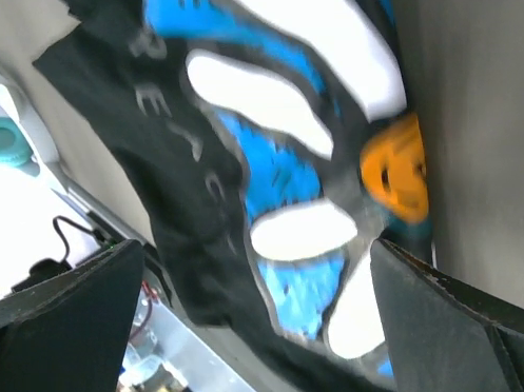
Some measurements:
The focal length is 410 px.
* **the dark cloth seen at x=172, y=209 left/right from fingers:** Left 6.1 centimeters.
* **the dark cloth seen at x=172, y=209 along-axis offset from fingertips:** 9.4 centimeters.
